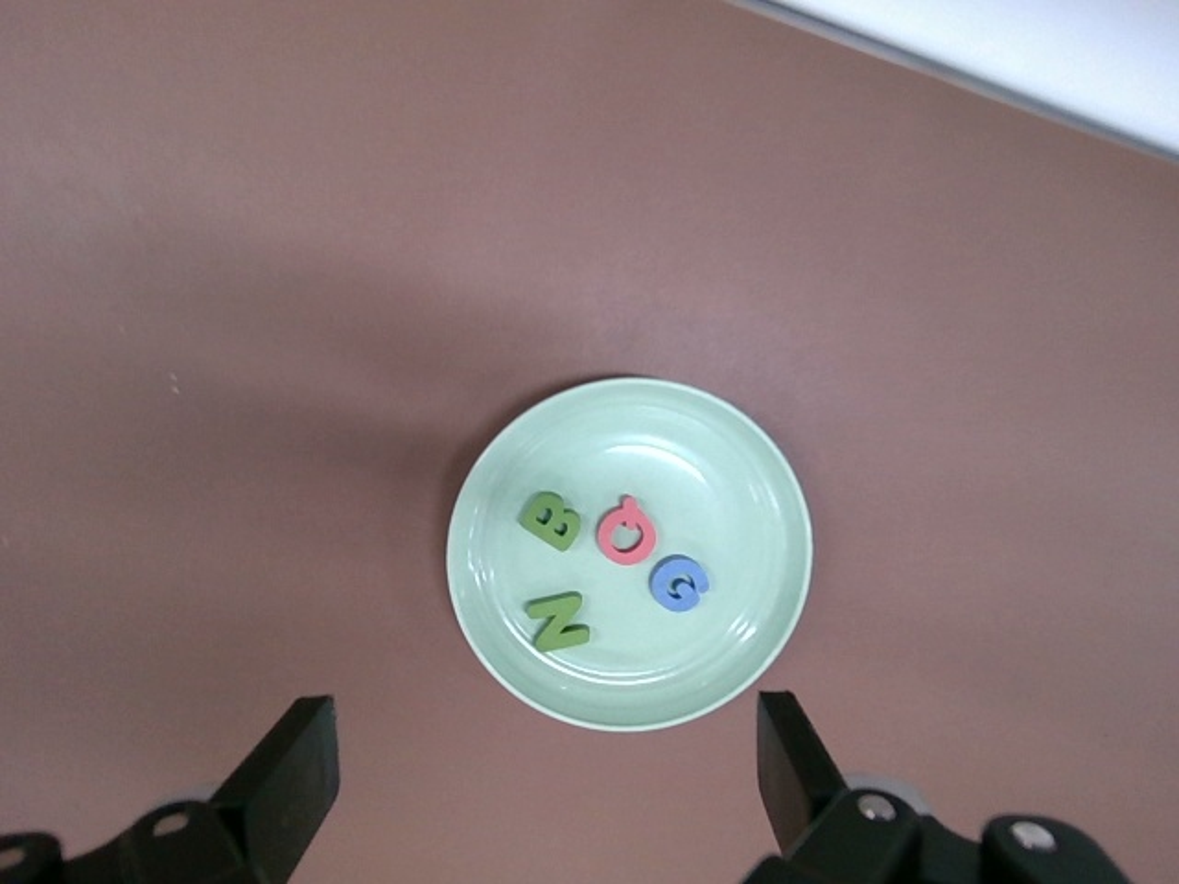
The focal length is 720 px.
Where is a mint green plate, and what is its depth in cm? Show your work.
Location: (660, 442)
Opposite edges: (448, 555), (811, 555)
Apparent size = 811 - 448 = 363 px
Real size ≈ 19.6 cm
Distance from the camera = focal length · real size / apparent size = 720 · 19.6 / 363 = 38.9 cm
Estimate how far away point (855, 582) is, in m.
0.419
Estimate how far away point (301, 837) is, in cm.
12.9
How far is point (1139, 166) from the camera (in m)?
0.393
